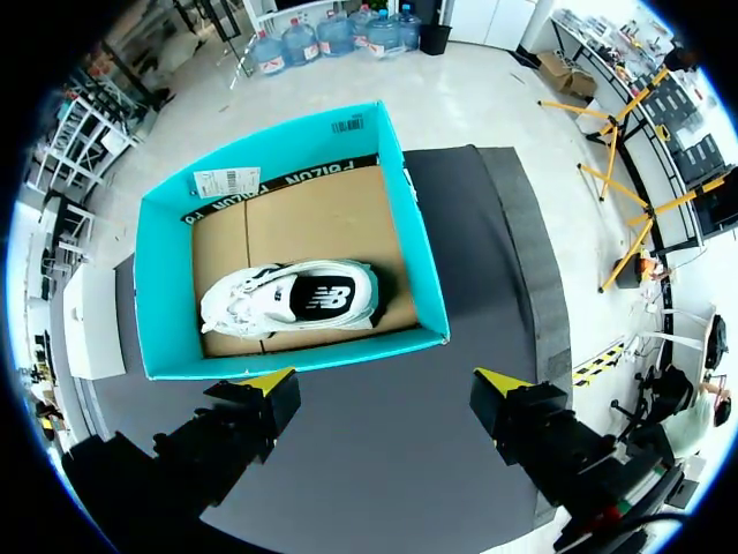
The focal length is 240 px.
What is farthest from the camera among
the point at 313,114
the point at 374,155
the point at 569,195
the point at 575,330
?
the point at 569,195

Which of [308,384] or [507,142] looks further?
[507,142]

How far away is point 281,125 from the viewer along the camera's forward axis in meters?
0.230

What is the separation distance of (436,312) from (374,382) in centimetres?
18.5

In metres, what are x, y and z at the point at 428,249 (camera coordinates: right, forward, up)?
(0.037, 0.213, 0.030)

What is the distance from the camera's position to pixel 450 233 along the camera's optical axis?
1.229 feet

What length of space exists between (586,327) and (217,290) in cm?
174.1

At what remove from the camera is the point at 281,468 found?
12.81 inches

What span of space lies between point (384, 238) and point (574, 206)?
159.7 cm

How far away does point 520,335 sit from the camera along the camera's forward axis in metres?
0.357

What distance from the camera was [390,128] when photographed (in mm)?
228

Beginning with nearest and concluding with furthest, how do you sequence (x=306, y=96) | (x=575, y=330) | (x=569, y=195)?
1. (x=575, y=330)
2. (x=569, y=195)
3. (x=306, y=96)

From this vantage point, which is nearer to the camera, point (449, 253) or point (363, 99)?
point (449, 253)

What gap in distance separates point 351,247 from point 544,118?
2.085m

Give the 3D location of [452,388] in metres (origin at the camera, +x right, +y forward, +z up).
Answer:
(0.104, 0.348, -0.164)

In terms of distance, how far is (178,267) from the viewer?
0.314 meters

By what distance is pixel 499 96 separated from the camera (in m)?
1.326

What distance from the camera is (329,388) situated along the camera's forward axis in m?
0.346

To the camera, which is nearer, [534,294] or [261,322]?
[261,322]

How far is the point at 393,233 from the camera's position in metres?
0.367

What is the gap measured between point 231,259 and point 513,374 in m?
0.525

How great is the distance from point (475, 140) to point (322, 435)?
1634 millimetres

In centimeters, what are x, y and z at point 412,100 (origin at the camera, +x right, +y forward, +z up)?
(17.6, 130.6, 125.0)
